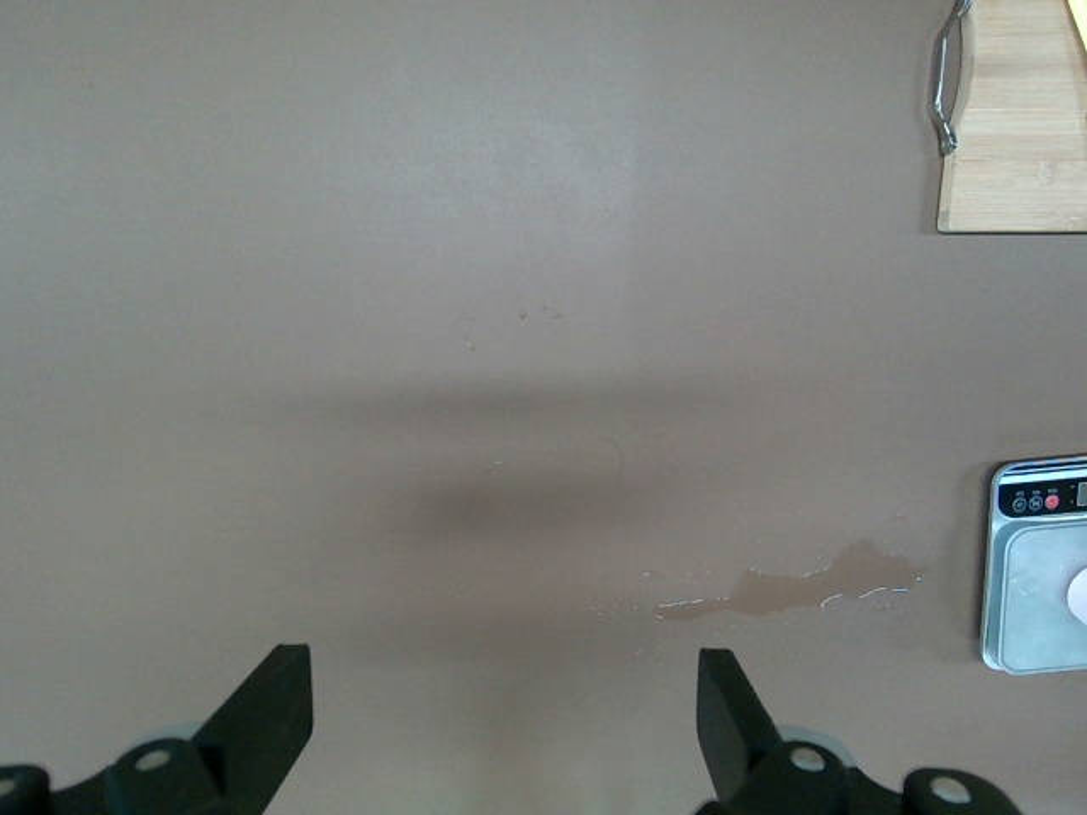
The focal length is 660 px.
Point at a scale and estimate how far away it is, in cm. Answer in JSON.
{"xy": [1036, 576], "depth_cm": 57.4}
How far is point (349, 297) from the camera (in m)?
0.53
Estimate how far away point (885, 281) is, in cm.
54.3
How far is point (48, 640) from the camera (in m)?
0.58
